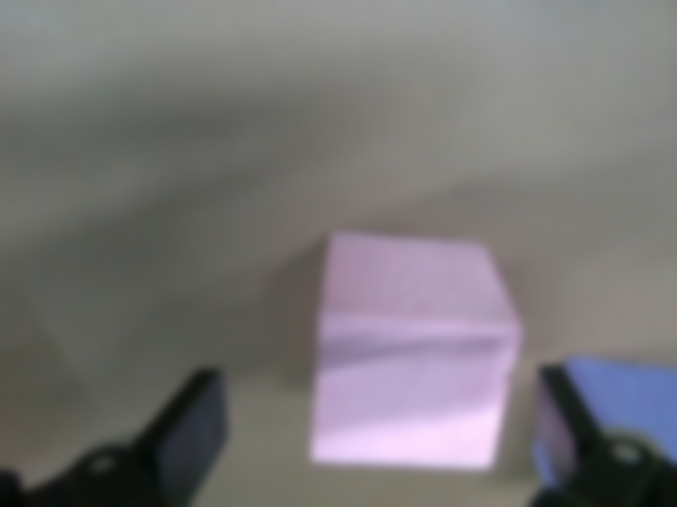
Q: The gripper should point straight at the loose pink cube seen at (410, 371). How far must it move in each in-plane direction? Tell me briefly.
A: Approximately 0.3 inches to the right and 0.0 inches up.
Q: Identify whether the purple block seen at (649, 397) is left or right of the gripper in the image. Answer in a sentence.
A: I'm going with right.
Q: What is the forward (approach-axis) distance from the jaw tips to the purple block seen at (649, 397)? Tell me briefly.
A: Roughly 2.3 inches.
